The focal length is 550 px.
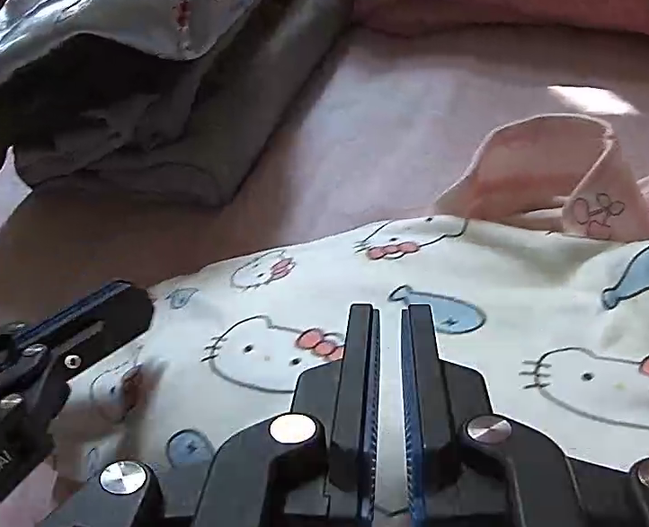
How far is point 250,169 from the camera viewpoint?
368 millimetres

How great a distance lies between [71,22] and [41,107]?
84mm

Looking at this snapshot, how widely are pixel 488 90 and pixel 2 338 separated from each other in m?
0.295

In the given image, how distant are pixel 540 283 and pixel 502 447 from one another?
11.1cm

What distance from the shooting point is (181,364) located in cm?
19.0

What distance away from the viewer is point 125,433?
0.580ft

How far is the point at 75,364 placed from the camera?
167mm

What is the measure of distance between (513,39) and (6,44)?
38.9 cm

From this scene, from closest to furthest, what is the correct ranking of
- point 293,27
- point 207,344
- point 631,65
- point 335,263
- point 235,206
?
point 207,344 → point 335,263 → point 631,65 → point 235,206 → point 293,27

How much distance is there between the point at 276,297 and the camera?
211 mm

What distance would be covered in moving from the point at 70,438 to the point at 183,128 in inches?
9.12

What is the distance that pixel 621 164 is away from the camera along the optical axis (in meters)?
0.183

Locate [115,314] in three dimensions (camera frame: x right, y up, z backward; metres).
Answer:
(-0.072, -0.019, -0.181)

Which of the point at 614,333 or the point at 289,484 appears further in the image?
the point at 614,333

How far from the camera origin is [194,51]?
1.024 feet

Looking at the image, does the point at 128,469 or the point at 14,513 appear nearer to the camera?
the point at 128,469

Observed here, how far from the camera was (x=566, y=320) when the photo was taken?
0.156 m

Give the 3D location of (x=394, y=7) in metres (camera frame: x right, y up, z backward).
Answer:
(0.055, 0.209, -0.416)

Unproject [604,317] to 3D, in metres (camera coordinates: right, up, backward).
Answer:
(0.082, -0.018, -0.149)

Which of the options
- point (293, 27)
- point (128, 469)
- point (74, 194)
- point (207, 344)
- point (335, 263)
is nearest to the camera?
point (128, 469)

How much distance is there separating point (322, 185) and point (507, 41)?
0.168m

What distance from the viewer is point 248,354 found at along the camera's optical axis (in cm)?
18.7

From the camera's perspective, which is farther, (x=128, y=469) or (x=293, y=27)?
(x=293, y=27)
